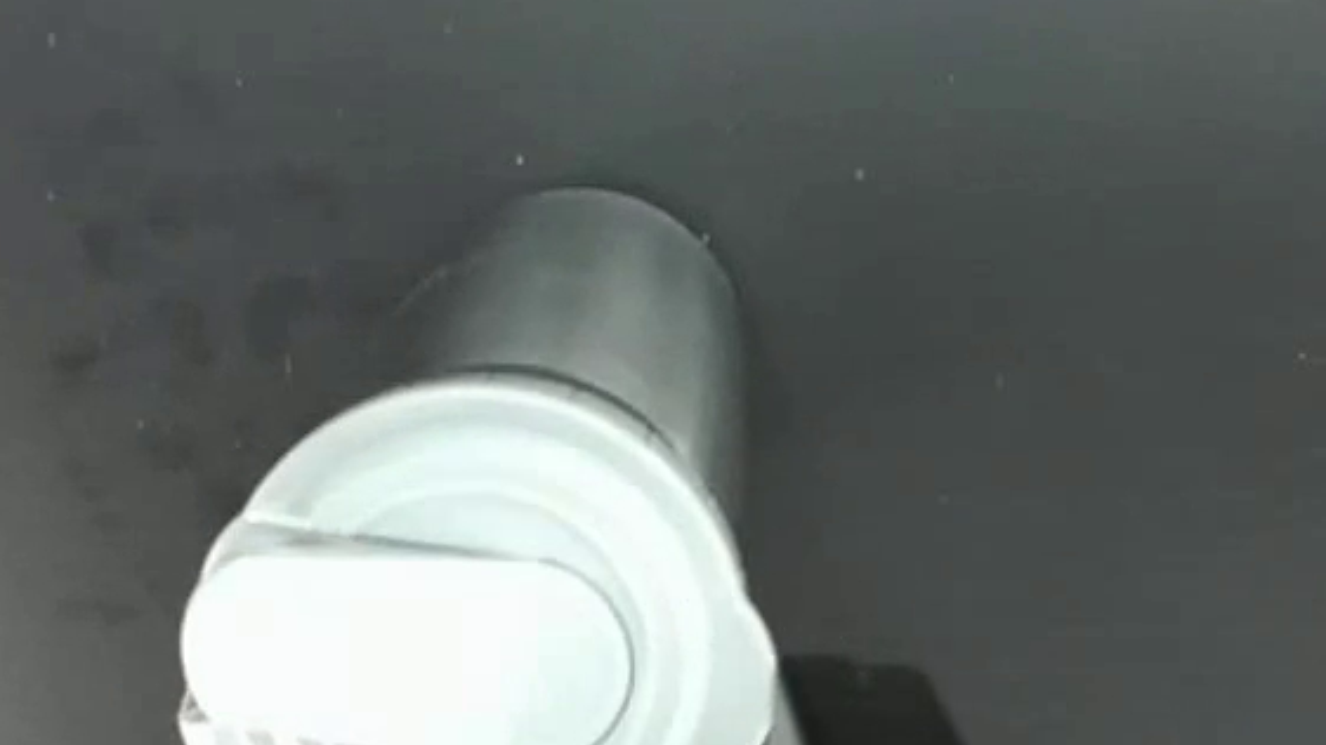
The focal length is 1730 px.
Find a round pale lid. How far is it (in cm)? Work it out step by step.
Pixel: (480, 666)
Edges: (190, 692), (736, 565)
Span in the image = √((736 − 190)² + (692 − 565)²) = 561 px
Real span ≈ 8.9 cm
Depth = focal length × real span / span in the image = 1730 × 8.9 / 561 = 27.4 cm
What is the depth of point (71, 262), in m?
0.510
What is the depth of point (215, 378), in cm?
51.9
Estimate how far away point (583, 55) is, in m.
0.477
